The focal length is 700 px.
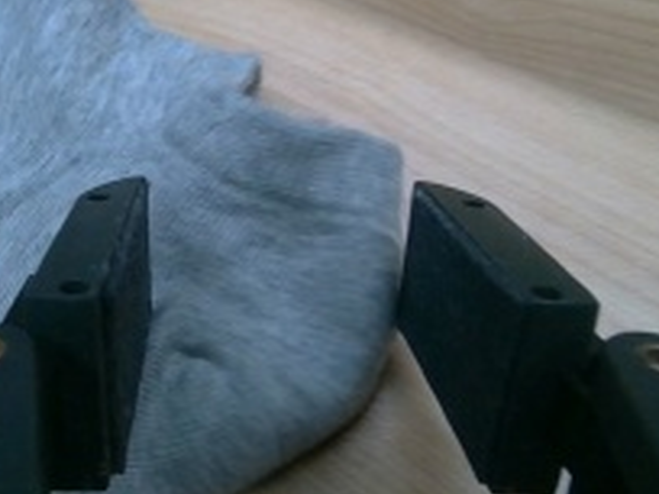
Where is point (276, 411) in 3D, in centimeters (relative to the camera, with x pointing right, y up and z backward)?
(-0.7, -2.1, -9.2)

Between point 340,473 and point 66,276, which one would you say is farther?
point 340,473

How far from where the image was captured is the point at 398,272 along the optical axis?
0.101 metres

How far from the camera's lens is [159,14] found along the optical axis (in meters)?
0.162

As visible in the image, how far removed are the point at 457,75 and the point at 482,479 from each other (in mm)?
93

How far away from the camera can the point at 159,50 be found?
0.132 metres

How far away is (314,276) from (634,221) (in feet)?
0.209

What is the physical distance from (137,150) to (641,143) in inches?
3.67

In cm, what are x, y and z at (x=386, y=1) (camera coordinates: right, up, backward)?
(1.2, 5.6, -16.1)

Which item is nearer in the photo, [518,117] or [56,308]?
[56,308]

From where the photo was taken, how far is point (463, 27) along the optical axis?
6.16 inches

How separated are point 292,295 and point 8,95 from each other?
0.071m

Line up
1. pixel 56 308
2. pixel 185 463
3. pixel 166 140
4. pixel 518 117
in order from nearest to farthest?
pixel 56 308
pixel 185 463
pixel 166 140
pixel 518 117

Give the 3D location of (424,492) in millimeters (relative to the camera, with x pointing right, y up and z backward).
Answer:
(13, -36, -108)

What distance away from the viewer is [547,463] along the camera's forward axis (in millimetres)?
77

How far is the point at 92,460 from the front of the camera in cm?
6.9

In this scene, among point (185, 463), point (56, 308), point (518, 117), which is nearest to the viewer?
point (56, 308)

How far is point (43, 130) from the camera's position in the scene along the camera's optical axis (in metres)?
0.121

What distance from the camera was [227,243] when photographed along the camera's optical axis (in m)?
0.104

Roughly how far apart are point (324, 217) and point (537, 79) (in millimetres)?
69

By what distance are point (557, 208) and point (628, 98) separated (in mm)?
31

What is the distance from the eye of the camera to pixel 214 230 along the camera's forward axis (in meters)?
0.105

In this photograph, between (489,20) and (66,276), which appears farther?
(489,20)
